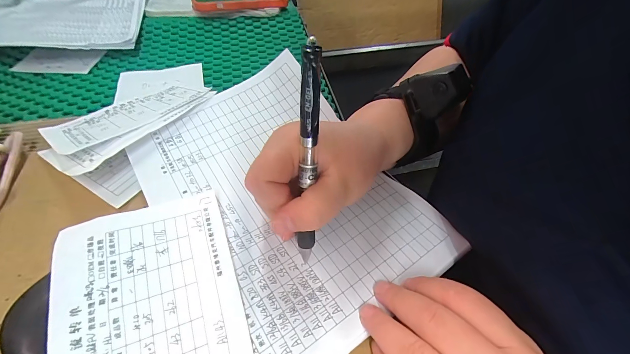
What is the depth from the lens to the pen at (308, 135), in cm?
17.4
